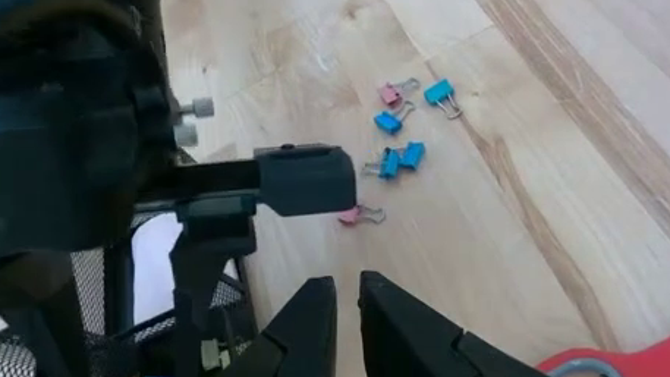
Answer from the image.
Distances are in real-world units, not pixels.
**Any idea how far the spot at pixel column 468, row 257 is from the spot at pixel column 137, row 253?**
Around 21 centimetres

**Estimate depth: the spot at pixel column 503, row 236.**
Around 24 centimetres

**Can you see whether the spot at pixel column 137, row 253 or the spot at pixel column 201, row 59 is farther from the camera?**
The spot at pixel column 201, row 59

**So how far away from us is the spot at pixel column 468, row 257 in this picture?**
Around 24 centimetres

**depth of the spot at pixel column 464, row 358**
Around 7 centimetres

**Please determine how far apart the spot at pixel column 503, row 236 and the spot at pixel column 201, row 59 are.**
Around 29 centimetres

